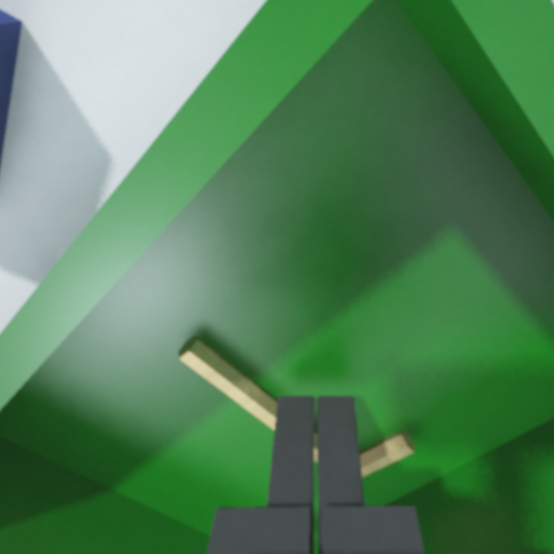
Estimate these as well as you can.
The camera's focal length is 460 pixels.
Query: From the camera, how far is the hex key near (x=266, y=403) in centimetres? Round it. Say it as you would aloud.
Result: fifteen centimetres
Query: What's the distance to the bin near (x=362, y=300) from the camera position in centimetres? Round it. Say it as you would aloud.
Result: thirteen centimetres
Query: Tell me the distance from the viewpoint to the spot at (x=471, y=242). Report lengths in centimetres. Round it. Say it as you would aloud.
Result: twelve centimetres
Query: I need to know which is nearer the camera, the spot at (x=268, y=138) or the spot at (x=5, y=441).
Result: the spot at (x=268, y=138)
